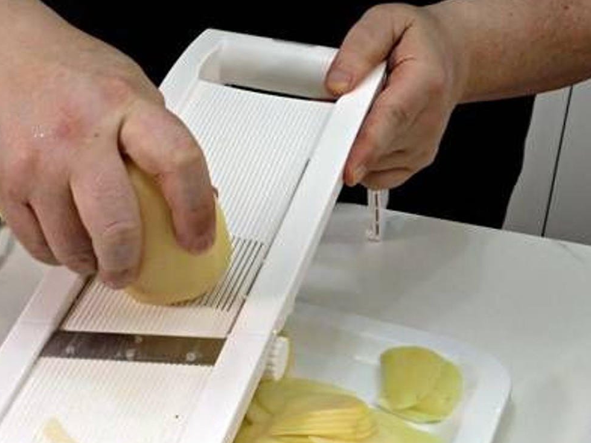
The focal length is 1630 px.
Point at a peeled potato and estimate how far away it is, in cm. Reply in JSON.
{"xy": [169, 255], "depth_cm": 89.5}
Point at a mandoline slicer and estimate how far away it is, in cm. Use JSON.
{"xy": [200, 353], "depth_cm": 92.9}
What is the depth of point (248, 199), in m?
0.994
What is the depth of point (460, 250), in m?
1.155
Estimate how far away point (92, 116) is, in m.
0.858
